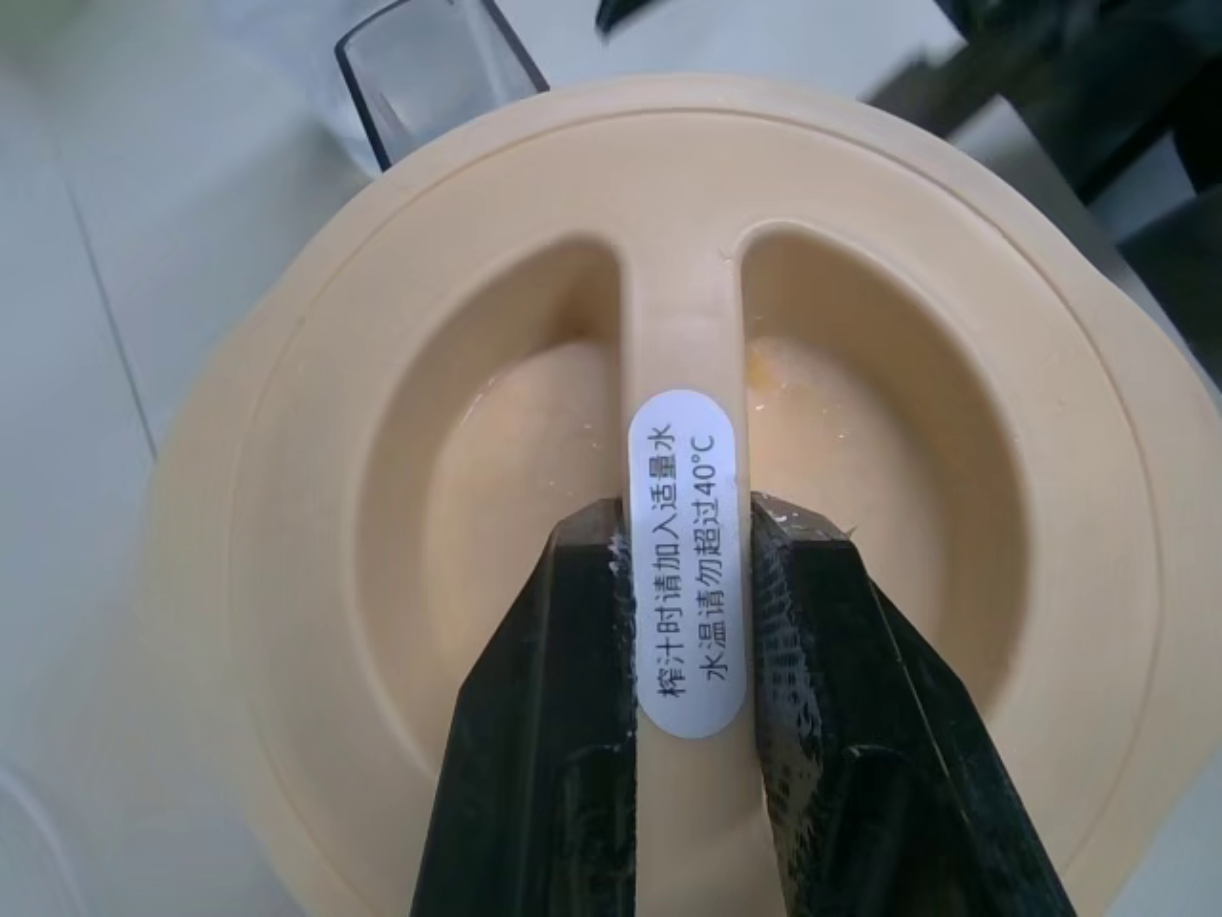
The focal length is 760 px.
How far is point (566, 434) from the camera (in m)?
0.116
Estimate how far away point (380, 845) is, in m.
0.093
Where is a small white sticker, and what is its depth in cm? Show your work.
Position in the image: (680, 434)
Opposite edges: (679, 390), (694, 737)
Size in the image = √((694 - 679)² + (737 - 390)²) = 347 px
Physical size ≈ 4.2 cm
Depth = focal length · physical size / size in the image = 760 · 4.2 / 347 = 9.2 cm
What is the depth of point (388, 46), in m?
0.328
